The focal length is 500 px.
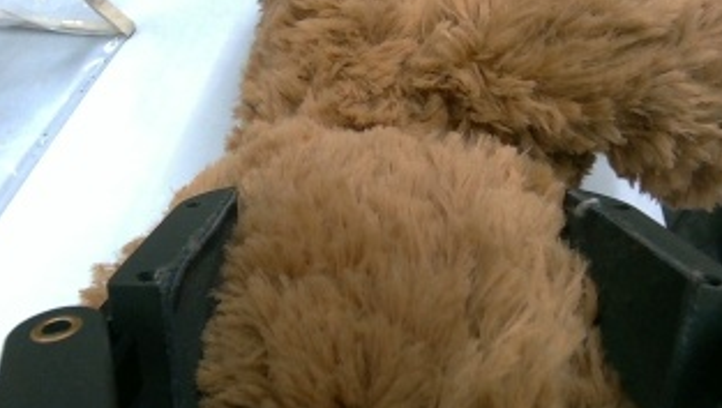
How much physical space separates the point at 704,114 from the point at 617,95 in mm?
22

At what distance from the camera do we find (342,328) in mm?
82

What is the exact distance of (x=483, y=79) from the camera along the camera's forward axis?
0.440 ft

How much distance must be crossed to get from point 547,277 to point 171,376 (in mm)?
65

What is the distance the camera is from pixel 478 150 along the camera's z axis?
0.380 feet

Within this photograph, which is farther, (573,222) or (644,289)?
(573,222)

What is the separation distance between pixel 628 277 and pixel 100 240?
0.211m

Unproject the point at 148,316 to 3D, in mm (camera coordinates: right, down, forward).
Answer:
(-30, 16, 70)

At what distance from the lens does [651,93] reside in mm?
122

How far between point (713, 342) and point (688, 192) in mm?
85

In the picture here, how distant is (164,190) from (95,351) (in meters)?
0.185

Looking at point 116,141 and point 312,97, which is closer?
point 312,97

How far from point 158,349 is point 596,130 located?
11.4cm

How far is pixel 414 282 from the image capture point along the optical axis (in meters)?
0.086

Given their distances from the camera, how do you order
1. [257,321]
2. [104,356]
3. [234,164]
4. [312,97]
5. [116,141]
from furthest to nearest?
[116,141]
[312,97]
[234,164]
[257,321]
[104,356]

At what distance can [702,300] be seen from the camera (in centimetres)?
7.1

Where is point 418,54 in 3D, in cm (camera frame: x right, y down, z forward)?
(1.7, -4.3, 14.4)

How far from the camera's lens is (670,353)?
74 millimetres

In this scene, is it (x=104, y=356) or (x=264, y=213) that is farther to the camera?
(x=264, y=213)

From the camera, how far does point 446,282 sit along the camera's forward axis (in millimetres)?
86

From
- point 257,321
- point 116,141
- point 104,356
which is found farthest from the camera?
point 116,141

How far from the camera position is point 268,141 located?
130 mm

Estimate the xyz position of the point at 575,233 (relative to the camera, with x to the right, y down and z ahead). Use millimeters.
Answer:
(43, 6, 101)
